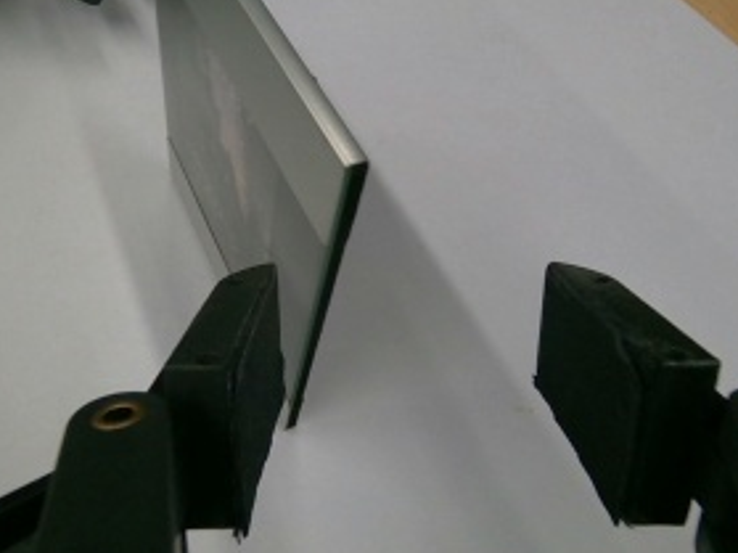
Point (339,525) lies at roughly 23 cm from the camera.
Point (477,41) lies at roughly 36 cm from the camera.
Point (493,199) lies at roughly 31 cm from the camera.
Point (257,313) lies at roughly 9 cm from the camera.
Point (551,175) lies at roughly 32 cm from the camera.
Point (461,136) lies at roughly 33 cm from the camera.
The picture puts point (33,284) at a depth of 28 cm.
